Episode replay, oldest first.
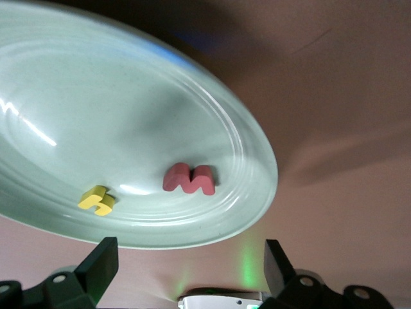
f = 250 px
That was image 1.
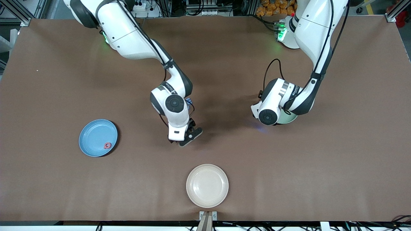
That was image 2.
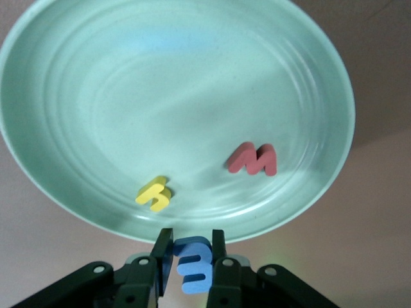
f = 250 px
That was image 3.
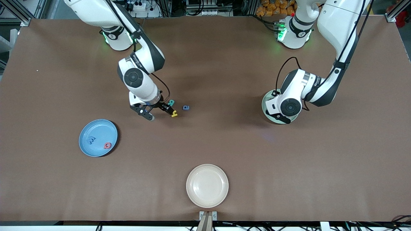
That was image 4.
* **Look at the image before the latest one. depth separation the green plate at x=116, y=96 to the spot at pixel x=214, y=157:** 3.1 cm
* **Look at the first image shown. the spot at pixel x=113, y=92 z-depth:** 11.9 cm
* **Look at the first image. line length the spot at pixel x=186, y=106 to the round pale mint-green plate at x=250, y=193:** 7.0 cm
